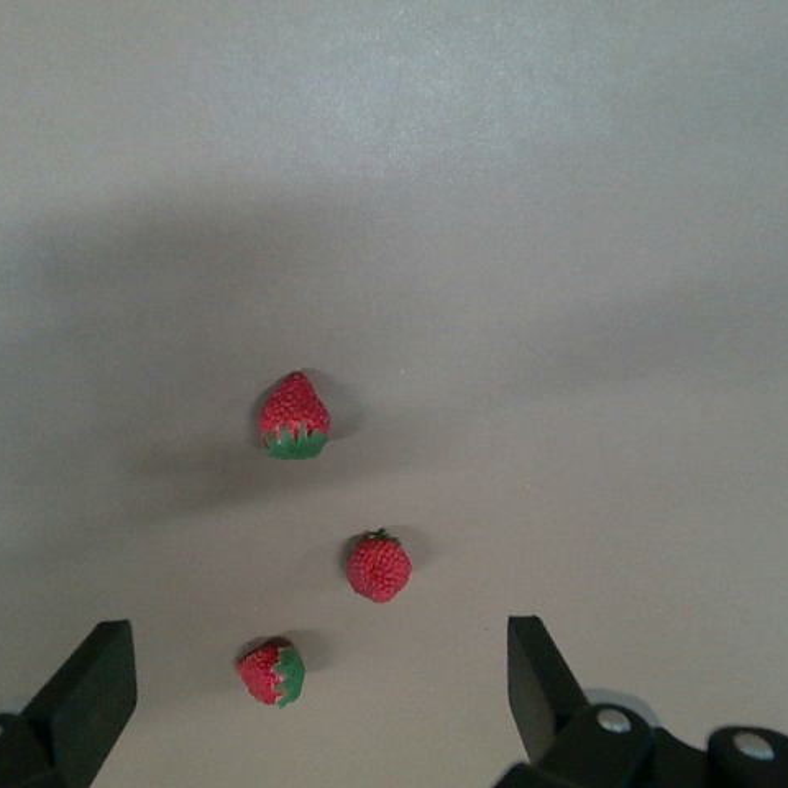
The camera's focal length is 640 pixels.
Operator: What width must the gripper clear to close on the strawberry at (296, 419)?
Robot: 31 mm
Operator: distance camera the strawberry at (296, 419)
Robot: 293 mm
